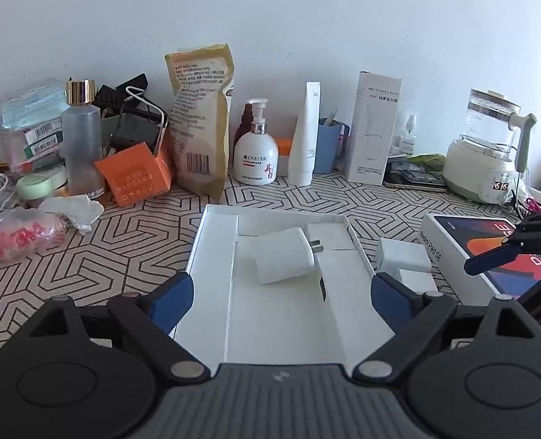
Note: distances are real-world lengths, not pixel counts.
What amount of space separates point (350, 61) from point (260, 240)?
1.554ft

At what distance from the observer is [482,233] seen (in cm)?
37.3

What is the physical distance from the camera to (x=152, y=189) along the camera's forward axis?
424 mm

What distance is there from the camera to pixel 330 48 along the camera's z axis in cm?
57.7

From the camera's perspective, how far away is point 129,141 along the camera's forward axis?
395 mm

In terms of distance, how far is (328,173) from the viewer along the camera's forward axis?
2.090ft

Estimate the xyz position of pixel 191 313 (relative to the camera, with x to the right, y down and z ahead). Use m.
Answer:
(-0.060, 0.072, 0.231)

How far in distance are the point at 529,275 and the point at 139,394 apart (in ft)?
1.35

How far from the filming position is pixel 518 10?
0.56 m

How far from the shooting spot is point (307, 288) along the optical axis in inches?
12.40

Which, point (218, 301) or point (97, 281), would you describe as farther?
point (97, 281)

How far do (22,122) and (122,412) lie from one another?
457 mm

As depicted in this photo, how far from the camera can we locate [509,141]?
1.684 ft

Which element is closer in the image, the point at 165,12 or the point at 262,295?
the point at 262,295

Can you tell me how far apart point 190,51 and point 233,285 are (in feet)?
1.12

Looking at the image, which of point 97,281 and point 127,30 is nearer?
point 97,281

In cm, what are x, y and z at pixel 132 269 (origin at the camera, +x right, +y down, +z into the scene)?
(-14.6, 5.4, 31.5)

